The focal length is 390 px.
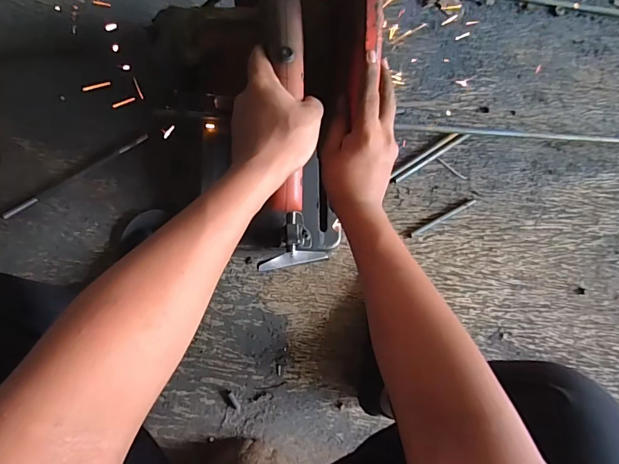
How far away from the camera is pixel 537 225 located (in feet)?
2.725

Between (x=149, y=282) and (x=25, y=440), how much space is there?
0.091m

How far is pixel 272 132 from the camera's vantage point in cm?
32.7

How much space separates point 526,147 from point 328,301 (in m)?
0.526

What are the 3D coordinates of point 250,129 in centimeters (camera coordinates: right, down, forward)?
(-5.3, -9.0, 34.4)

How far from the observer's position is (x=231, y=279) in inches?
29.11

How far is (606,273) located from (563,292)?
9.6cm

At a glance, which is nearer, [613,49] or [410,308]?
[410,308]

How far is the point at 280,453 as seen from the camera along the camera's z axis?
0.695 metres

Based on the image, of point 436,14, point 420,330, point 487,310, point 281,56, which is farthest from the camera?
point 436,14

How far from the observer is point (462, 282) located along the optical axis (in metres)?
0.795

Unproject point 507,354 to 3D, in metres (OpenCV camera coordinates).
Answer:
(0.381, 0.238, 0.787)

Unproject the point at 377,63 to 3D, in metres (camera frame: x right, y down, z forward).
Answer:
(0.063, -0.159, 0.376)

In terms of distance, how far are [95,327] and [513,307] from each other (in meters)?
0.793

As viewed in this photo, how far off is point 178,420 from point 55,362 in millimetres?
593

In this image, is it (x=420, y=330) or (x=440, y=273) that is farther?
(x=440, y=273)

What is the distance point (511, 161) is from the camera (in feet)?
2.768

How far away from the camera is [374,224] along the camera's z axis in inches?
15.11

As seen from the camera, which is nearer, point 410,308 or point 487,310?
point 410,308

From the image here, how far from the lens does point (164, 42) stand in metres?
0.477

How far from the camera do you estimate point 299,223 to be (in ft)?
2.190

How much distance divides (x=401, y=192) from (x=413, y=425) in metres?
0.584

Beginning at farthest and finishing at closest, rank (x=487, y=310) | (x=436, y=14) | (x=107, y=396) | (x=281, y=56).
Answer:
(x=436, y=14)
(x=487, y=310)
(x=281, y=56)
(x=107, y=396)
